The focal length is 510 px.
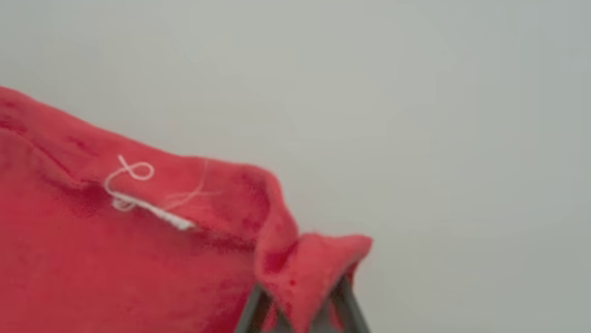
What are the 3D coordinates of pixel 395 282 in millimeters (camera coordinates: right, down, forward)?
(77, 89, 385)

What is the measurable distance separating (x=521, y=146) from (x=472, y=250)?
8.0 centimetres

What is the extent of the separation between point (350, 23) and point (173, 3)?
0.130 meters

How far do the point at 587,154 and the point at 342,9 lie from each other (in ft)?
0.610

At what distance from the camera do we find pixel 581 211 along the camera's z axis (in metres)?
0.340

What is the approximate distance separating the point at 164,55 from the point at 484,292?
29.6cm

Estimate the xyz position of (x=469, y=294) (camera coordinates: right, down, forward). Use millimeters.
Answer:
(130, 95, 371)

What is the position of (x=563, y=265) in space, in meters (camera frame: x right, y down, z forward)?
(0.188, 0.069, 0.350)

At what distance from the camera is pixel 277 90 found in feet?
1.238

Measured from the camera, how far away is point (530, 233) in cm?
35.2

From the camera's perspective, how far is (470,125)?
13.71 inches

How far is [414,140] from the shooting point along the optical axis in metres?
0.360

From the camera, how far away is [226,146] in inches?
15.59

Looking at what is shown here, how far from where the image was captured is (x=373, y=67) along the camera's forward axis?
0.357 m

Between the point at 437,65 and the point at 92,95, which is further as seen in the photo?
the point at 92,95

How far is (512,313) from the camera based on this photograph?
36.6cm

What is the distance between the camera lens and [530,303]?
0.361 metres

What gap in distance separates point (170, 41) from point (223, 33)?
0.139 feet

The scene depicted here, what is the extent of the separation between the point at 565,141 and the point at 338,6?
0.567 feet

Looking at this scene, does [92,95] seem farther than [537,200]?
Yes
